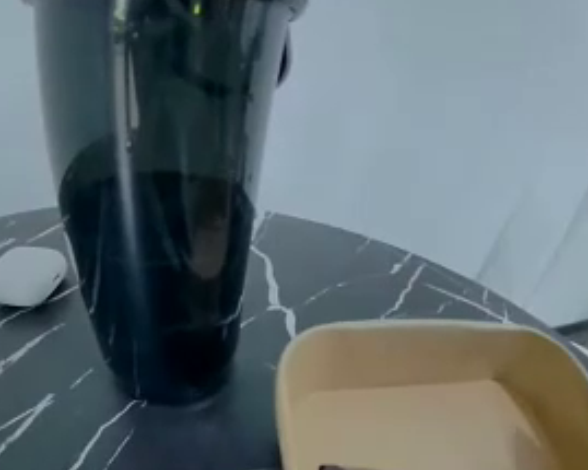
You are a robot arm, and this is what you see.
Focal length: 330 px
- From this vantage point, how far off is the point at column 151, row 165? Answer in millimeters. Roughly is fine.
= 99
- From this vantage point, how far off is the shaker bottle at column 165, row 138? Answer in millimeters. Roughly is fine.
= 97
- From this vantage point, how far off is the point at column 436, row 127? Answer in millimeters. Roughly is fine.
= 655
